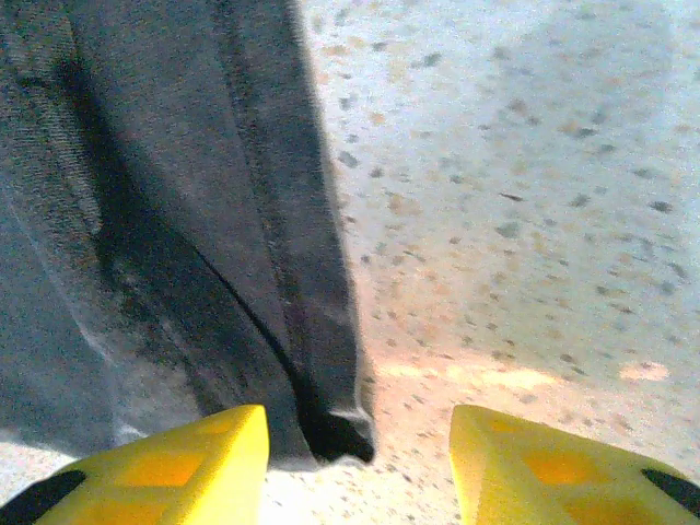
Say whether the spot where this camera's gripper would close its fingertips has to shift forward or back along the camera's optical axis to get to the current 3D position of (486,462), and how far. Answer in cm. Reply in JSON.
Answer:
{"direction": "back", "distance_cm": 2.3}

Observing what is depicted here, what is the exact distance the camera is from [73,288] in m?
0.111

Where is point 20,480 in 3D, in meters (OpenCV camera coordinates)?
(-0.207, 0.134, 0.265)

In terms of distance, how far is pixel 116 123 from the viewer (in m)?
0.122

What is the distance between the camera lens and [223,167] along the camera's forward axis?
0.116m

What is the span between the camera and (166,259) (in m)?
0.122

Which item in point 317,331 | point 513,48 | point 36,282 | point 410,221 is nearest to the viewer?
point 513,48

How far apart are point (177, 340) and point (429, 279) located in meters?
0.070

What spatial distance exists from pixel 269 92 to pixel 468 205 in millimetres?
54

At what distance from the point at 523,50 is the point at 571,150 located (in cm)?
2.1

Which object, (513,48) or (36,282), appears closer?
(513,48)

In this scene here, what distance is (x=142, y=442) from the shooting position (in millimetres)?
73

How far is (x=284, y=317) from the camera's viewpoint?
0.407ft

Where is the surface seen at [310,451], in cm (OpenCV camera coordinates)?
(-1.2, 5.3, 12.2)

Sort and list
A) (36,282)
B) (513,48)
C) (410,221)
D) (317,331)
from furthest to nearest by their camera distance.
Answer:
1. (36,282)
2. (317,331)
3. (410,221)
4. (513,48)

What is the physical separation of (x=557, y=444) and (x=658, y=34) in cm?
7.1

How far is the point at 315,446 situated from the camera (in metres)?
0.132

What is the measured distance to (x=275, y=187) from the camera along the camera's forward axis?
0.112 meters

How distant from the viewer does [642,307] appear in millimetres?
87

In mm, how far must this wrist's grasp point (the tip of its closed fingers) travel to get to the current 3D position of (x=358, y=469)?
55

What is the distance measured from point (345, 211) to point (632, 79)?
64mm

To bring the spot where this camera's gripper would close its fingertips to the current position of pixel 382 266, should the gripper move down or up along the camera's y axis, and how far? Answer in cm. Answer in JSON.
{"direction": "up", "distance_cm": 3.5}

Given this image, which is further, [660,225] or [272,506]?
[272,506]

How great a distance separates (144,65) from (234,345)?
0.080 meters

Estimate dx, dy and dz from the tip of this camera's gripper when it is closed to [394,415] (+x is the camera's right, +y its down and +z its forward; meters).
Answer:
(0.011, 0.008, 0.031)

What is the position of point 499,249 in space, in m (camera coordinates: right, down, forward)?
(0.033, -0.004, 0.095)

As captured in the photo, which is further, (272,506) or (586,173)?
(272,506)
